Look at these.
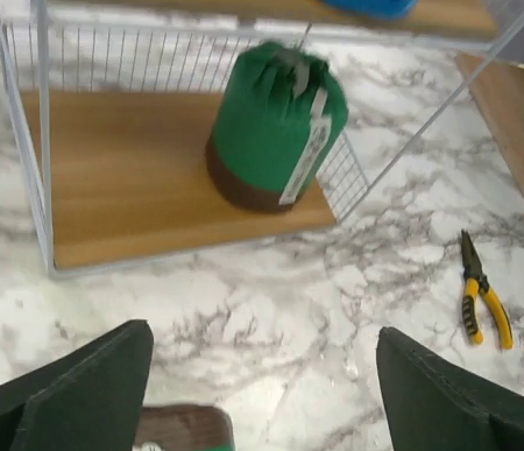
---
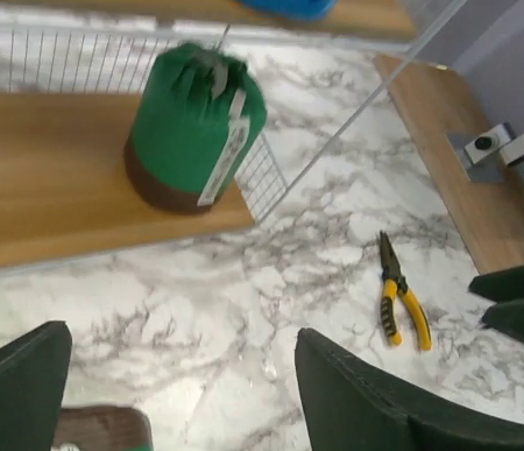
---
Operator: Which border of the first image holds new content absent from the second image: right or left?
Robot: Left.
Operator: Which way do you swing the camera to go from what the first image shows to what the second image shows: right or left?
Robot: Right.
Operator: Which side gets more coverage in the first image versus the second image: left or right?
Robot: Left.
